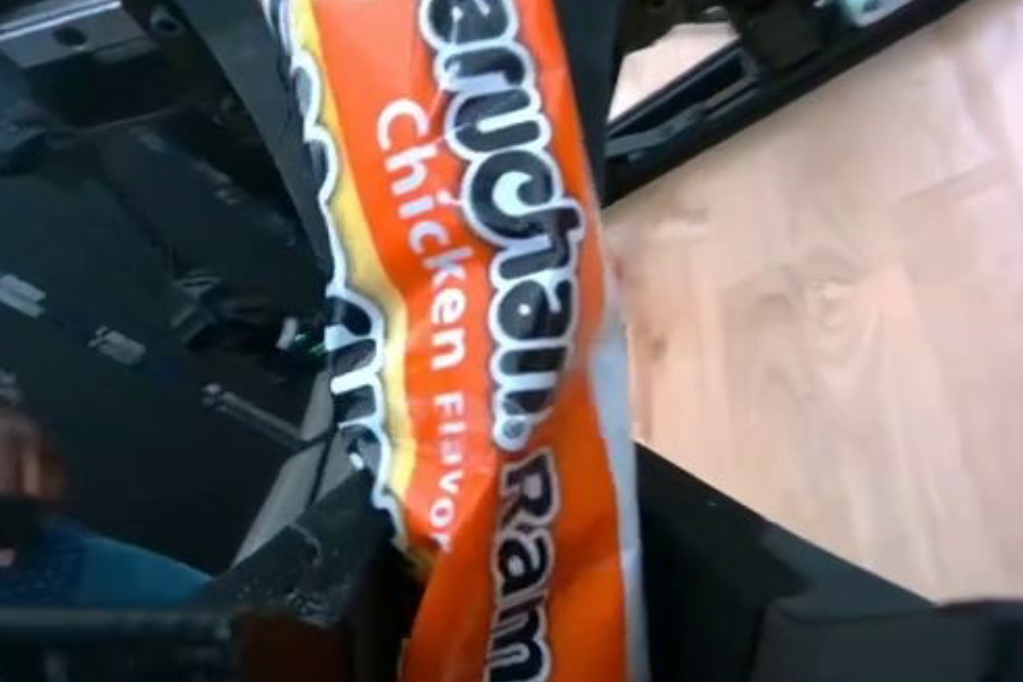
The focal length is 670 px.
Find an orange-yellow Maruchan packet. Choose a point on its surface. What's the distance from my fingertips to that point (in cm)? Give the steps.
Where the fingertips would meet: pixel (495, 465), depth ≈ 10.9 cm
Orange-yellow Maruchan packet: pixel (477, 348), depth ≈ 7.0 cm
Forward = object depth - fingertip depth = 7.0 - 10.9 = -3.9 cm
Right of the fingertips ≈ -0.6 cm
Down from the fingertips ≈ -1.9 cm
Total distance = √(forward² + right² + down²) = √((-3.9)² + (-0.6)² + (-1.9)²) = 4.4 cm
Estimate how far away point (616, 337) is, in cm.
7.5
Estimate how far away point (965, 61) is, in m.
0.353
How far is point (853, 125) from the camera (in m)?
0.389
